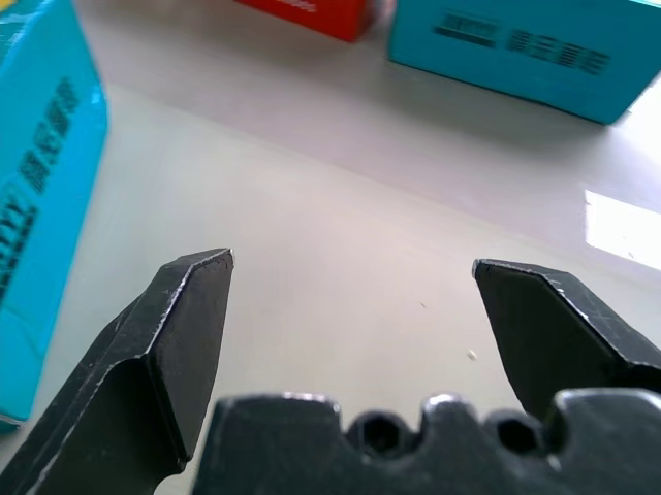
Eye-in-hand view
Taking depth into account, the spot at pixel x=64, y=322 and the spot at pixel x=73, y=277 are 21 millimetres apart.
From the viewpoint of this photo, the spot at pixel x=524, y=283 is 81 millimetres away.
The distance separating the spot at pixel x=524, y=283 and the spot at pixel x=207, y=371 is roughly 64 millimetres.
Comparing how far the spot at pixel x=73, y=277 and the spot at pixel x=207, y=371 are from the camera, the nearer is the spot at pixel x=207, y=371.
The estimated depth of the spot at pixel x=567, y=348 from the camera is 68 millimetres.
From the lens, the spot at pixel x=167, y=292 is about 69 millimetres away.
